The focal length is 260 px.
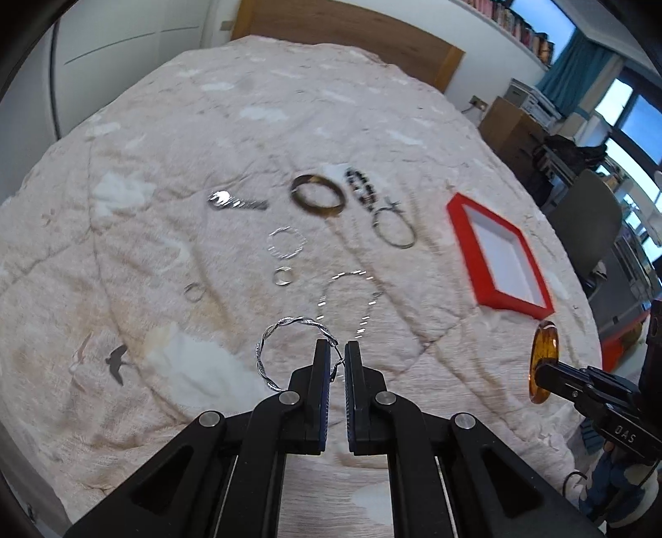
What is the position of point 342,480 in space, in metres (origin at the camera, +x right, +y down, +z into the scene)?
(0.008, 0.168, 0.154)

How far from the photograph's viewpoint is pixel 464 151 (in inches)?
30.27

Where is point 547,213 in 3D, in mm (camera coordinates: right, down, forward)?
(1720, -476, 1472)

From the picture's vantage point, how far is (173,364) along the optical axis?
0.557 feet

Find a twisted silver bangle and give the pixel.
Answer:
(285, 331)

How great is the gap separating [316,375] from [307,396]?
0.011m

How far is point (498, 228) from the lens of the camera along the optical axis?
0.443m

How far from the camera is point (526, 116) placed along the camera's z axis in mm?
1159

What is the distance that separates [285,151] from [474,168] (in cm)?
62.5

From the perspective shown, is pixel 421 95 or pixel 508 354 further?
pixel 421 95

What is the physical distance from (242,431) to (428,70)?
2041 millimetres

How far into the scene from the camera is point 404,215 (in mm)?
366

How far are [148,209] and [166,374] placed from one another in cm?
19.4

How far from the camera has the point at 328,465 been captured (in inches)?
6.40

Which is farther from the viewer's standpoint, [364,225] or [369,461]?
[364,225]

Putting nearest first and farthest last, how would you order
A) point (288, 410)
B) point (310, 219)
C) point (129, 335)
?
point (288, 410)
point (129, 335)
point (310, 219)

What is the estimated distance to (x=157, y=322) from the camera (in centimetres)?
18.7

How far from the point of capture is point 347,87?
0.800 meters
